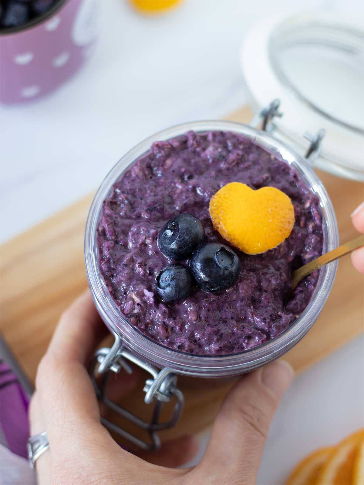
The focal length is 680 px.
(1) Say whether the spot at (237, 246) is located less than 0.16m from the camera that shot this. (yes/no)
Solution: No
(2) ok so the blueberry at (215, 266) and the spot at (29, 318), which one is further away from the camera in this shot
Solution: The spot at (29, 318)
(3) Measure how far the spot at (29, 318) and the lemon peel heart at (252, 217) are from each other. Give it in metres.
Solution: Roughly 0.131m
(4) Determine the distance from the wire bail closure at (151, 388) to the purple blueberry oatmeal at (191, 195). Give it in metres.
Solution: Roughly 0.074m
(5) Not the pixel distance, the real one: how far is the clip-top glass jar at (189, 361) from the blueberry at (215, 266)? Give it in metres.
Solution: Roughly 0.037m
